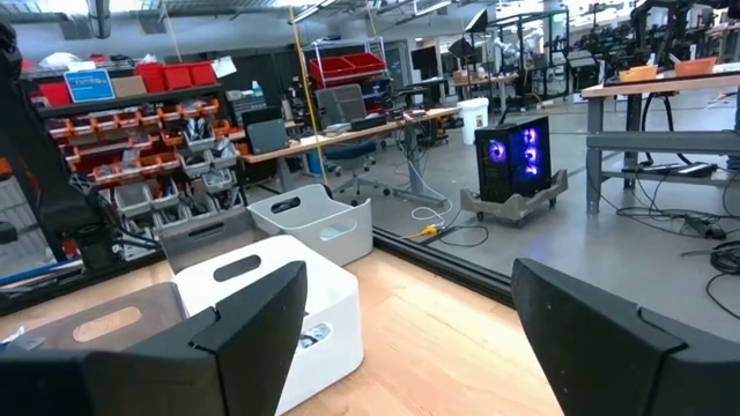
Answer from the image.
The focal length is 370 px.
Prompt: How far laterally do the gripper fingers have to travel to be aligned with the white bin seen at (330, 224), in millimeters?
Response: 70 millimeters left

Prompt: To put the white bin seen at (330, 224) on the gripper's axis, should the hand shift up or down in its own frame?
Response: down

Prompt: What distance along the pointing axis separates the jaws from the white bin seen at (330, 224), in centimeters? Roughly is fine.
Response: 38 centimeters

